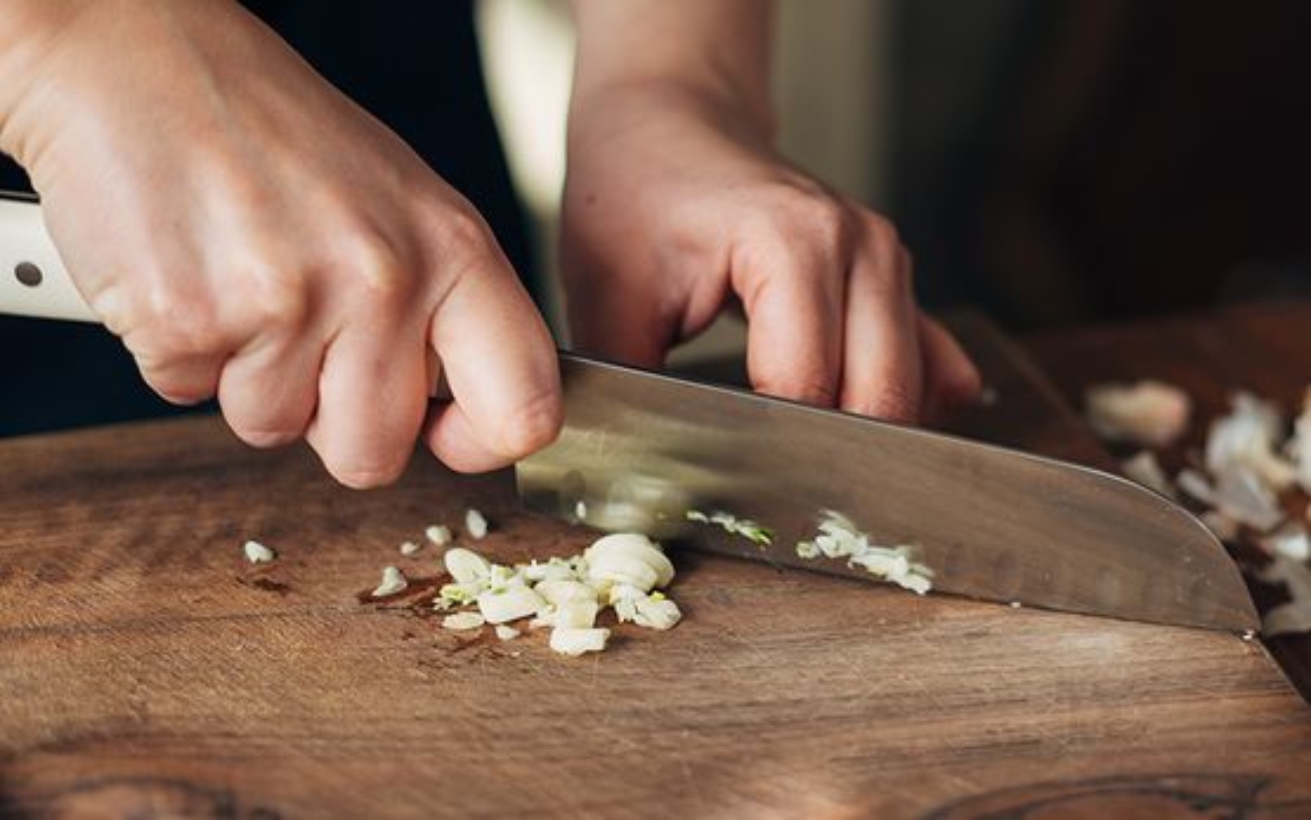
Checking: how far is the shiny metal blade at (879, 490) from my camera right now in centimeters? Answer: 59.1 centimeters
